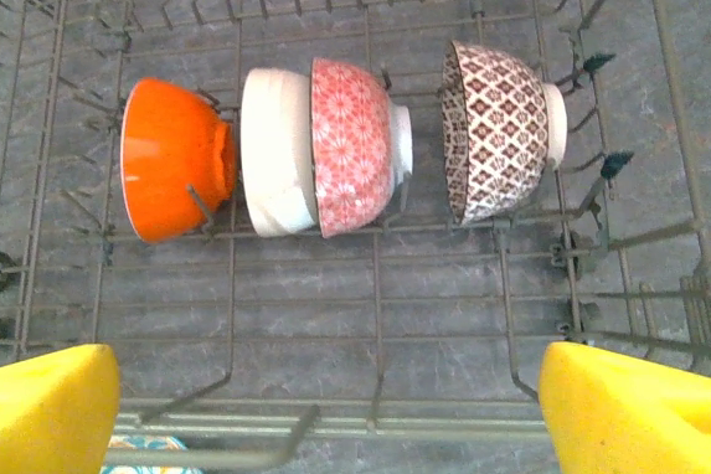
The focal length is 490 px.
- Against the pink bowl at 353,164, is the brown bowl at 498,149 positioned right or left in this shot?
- right
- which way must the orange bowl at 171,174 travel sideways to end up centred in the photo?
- right
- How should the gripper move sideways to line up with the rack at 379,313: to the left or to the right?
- right
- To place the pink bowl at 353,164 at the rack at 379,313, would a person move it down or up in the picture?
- down
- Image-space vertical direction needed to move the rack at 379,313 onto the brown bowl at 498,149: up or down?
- up
